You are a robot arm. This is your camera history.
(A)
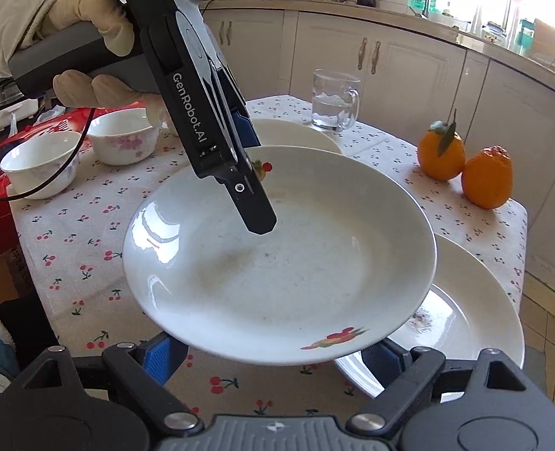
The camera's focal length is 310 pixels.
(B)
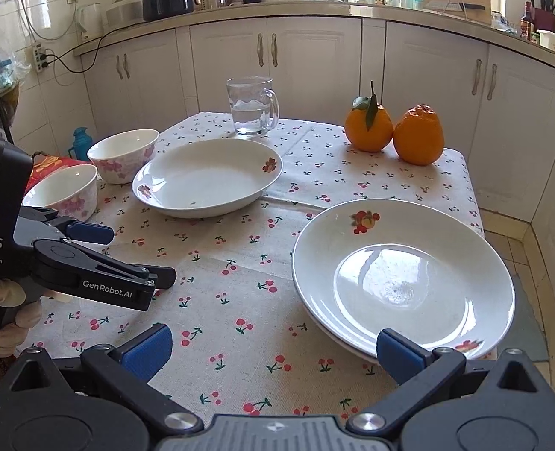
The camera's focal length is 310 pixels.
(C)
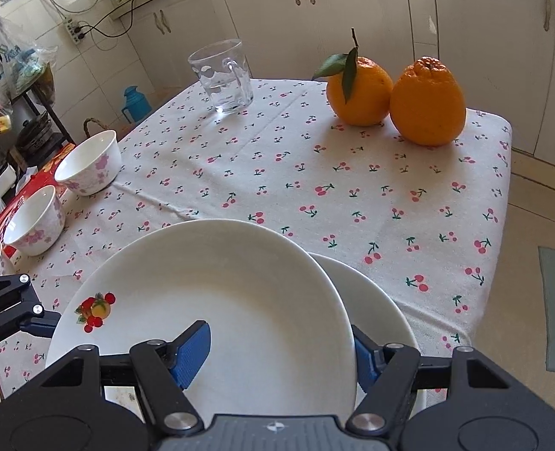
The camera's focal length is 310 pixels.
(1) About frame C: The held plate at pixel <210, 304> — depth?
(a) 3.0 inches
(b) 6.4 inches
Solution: b
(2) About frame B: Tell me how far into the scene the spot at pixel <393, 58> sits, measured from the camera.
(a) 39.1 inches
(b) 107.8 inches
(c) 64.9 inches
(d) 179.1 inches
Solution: a
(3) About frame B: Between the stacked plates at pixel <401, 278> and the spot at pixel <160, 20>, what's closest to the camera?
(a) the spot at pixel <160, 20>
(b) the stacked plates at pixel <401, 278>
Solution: b
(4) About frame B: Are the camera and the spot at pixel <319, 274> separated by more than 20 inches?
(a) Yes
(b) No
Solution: b
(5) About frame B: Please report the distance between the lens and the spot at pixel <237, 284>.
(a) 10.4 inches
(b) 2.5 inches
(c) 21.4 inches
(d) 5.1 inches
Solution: a
